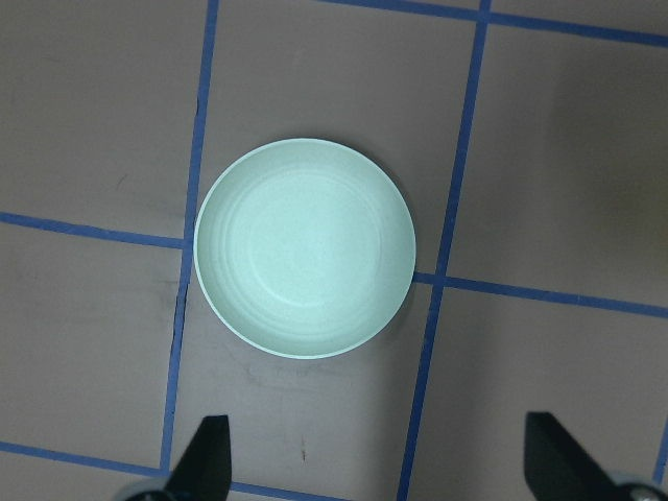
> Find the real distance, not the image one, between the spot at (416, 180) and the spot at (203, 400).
303 mm
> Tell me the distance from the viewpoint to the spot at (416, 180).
450 mm
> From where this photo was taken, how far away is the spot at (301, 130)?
450 mm
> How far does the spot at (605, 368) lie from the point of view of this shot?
461 mm
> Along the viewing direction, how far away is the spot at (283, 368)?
478 mm
